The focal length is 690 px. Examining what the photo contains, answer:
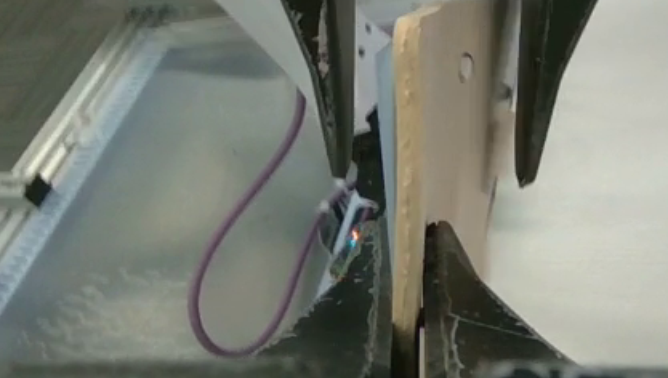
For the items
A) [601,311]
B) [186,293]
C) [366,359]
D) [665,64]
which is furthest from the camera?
[186,293]

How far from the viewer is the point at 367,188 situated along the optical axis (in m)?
0.494

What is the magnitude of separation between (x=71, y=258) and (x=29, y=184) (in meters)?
0.118

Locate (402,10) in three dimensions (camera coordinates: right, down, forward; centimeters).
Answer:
(7.8, -19.9, 75.7)

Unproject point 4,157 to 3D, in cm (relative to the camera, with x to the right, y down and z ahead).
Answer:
(-107.2, -10.7, 241.6)

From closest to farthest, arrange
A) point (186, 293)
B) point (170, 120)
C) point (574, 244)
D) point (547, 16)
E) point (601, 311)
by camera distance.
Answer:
point (547, 16), point (601, 311), point (574, 244), point (186, 293), point (170, 120)

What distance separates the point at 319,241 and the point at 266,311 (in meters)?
0.072

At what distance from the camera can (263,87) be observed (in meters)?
0.774

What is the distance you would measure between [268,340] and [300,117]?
0.777 ft

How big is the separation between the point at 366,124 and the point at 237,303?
0.233 m

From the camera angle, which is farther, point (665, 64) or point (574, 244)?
point (665, 64)

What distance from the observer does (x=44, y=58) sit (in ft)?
9.048

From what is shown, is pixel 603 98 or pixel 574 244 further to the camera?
pixel 603 98

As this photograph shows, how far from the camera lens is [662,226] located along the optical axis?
18.83 inches

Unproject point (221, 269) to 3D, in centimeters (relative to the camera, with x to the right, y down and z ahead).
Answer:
(-9.6, 7.0, 62.8)

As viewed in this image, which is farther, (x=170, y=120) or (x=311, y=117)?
(x=170, y=120)

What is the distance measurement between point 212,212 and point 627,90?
39.8cm

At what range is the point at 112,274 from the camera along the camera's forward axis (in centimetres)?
68.7

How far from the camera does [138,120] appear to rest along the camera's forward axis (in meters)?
0.829

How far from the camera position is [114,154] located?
0.806 meters

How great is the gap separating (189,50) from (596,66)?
1.661 ft

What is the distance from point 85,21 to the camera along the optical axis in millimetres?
2819

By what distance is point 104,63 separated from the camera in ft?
3.068
